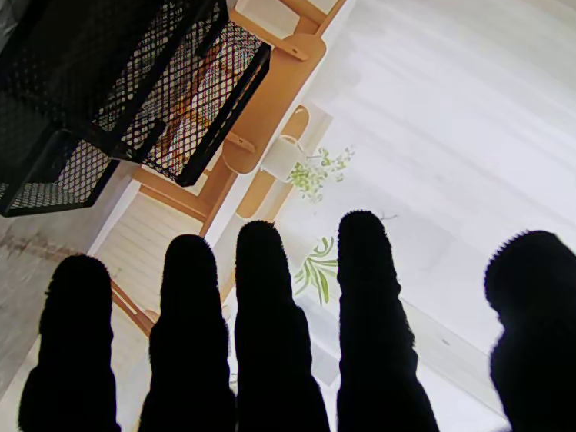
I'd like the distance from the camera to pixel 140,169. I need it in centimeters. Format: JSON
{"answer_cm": 52.0}
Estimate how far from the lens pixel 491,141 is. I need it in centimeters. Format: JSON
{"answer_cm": 43.6}
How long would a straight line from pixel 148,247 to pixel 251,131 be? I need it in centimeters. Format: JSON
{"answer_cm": 19.5}
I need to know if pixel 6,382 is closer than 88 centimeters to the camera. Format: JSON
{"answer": true}
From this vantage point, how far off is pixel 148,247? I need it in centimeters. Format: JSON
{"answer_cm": 52.7}
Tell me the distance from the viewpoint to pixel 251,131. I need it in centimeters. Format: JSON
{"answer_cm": 48.2}
